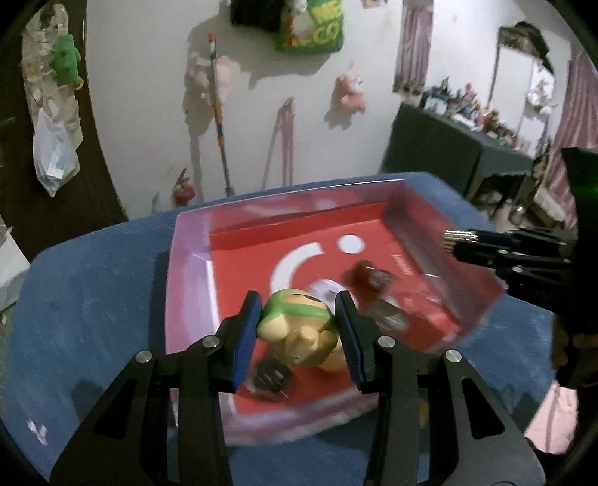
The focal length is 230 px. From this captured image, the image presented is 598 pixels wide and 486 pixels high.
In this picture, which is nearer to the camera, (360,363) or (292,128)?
(360,363)

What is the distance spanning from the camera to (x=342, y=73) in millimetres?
1033

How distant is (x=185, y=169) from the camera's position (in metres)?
1.150

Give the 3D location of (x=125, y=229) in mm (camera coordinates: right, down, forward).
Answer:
(-291, -16, 311)

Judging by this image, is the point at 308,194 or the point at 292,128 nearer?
the point at 308,194

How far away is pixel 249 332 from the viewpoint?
0.291 feet

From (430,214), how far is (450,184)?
105.3 cm

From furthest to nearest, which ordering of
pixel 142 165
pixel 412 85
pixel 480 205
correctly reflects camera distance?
pixel 480 205, pixel 412 85, pixel 142 165

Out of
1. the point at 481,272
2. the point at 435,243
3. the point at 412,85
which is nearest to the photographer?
the point at 481,272

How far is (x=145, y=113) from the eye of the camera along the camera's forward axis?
2.789 feet

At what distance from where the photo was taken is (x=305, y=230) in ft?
1.006

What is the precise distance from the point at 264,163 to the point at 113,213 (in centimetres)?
95.1

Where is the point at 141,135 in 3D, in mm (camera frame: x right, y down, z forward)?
(-814, -540, 913)

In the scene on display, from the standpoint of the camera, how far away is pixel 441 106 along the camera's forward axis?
1.171m

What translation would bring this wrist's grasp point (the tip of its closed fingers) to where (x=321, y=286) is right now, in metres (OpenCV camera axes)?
(0.025, 0.013, 0.098)

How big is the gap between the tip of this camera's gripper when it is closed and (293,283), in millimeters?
129

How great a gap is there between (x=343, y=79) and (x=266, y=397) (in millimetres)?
1353

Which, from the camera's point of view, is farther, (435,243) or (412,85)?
(412,85)

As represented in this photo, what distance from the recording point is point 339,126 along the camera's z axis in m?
1.271

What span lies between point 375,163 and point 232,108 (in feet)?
3.461

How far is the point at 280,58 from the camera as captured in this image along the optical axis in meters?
0.897

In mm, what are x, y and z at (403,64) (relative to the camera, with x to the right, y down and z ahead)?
(681, -1118, 1044)

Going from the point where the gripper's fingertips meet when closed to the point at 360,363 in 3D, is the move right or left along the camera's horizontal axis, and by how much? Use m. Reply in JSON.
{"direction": "right", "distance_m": 0.021}

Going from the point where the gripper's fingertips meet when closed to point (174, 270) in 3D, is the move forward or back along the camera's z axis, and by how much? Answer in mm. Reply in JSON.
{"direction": "forward", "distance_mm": 57}

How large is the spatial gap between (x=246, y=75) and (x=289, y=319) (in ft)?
3.916

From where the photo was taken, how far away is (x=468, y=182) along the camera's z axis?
0.929 meters

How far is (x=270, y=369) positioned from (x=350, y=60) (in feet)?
4.623
